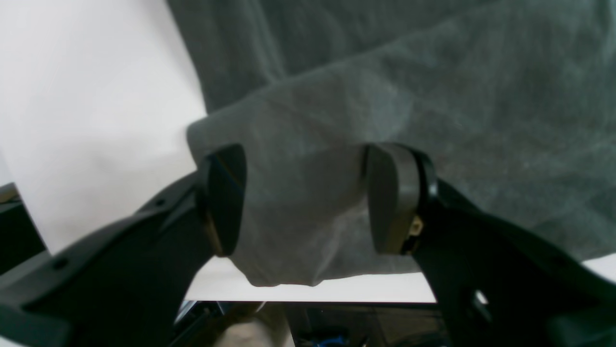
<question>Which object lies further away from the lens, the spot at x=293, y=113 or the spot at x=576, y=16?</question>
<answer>the spot at x=293, y=113</answer>
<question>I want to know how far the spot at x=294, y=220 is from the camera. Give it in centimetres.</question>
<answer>~16.7 cm</answer>
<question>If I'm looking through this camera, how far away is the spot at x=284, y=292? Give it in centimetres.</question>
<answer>~19.7 cm</answer>
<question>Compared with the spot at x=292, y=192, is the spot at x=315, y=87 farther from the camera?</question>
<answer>no</answer>
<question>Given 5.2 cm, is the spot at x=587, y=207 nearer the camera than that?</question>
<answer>no</answer>
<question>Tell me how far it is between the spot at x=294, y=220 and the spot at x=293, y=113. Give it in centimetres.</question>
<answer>~6.7 cm</answer>
